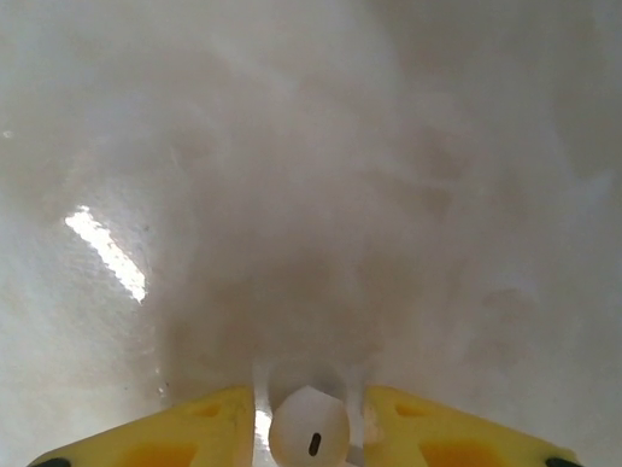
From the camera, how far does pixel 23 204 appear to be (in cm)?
8.3

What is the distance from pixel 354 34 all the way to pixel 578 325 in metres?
0.072

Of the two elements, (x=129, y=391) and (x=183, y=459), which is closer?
(x=183, y=459)

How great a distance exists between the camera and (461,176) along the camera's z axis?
8.8cm

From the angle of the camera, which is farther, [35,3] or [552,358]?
[552,358]

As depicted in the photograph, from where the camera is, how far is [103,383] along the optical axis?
92mm

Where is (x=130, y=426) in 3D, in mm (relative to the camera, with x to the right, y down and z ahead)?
(-28, 30, 73)

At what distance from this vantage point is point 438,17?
0.081 m

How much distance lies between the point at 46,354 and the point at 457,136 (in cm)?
8.7

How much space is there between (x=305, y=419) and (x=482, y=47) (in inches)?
2.94

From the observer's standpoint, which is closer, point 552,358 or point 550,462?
point 550,462

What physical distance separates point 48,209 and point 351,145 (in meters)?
0.055

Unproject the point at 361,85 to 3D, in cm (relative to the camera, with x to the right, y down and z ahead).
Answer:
(0.9, -2.6, 8.2)

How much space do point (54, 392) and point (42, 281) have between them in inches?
0.90

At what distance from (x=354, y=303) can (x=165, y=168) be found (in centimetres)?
4.3

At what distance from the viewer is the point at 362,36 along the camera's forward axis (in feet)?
0.264

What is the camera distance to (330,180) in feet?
0.282

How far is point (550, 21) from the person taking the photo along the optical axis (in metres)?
0.082

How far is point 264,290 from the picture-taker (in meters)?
0.090

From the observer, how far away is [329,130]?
0.275 feet

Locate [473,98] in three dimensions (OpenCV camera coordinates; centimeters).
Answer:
(2.9, -2.4, 8.4)
